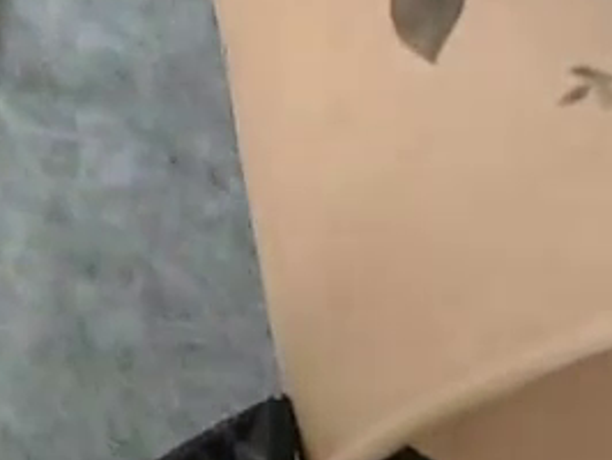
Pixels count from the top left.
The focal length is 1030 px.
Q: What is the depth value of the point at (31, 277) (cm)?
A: 23.4 cm
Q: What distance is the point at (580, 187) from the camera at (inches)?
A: 4.1 in
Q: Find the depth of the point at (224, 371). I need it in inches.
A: 9.5 in
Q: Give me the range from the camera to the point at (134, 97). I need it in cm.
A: 22.0 cm
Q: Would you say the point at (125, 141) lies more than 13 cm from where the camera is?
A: Yep
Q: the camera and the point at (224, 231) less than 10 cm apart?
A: Nope
